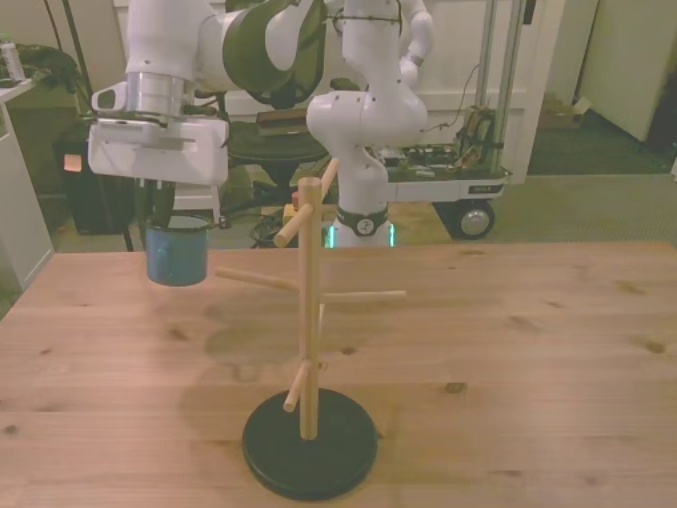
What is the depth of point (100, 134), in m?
0.697
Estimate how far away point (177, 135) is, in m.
0.656
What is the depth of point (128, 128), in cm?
68.0
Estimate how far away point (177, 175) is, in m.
0.661
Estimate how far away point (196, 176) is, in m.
0.651
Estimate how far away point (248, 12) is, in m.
0.628
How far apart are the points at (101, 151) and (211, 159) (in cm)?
16.8
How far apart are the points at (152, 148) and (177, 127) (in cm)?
4.6
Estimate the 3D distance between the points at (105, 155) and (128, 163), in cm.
3.9
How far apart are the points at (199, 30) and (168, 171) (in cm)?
19.1
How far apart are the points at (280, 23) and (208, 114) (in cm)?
14.0
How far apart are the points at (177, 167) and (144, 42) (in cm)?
15.0
